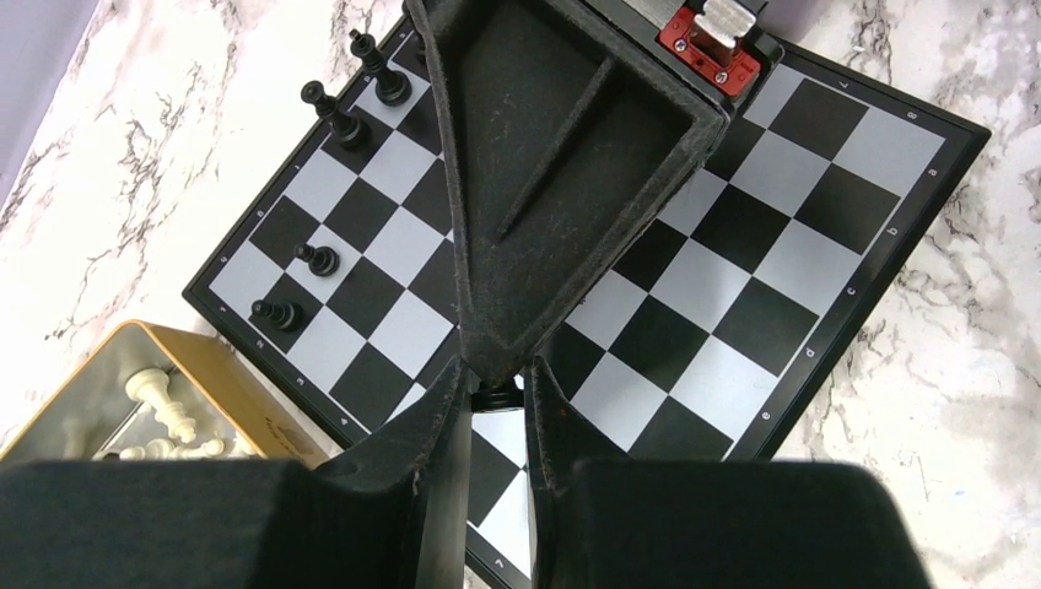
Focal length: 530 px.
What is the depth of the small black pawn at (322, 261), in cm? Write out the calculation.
Physical span: about 2.0 cm
Edges: (298, 258), (338, 263)
Span in the image = sqrt((338 - 298)^2 + (263 - 258)^2) = 40 px
Distance from the camera = focal length * physical span / span in the image = 530 * 2.0 / 40 = 26.5 cm
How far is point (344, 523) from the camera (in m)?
0.045
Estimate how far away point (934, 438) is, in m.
0.216
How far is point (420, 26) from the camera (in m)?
0.118
